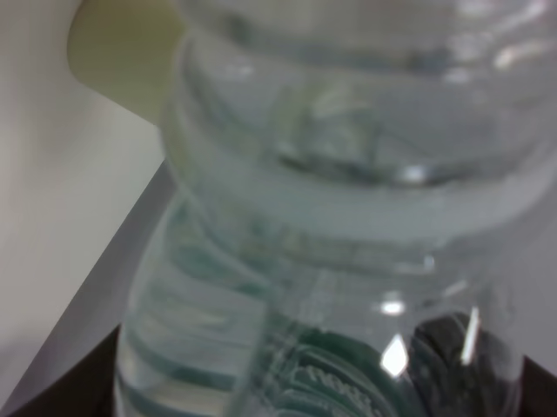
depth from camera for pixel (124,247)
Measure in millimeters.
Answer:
405 millimeters
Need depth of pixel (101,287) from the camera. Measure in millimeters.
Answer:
392 millimeters
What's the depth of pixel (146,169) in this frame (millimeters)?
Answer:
389 millimeters
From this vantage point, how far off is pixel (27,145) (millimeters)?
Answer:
246 millimeters
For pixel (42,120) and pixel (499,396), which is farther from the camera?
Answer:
pixel (42,120)
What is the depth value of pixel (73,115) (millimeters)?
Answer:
272 millimeters
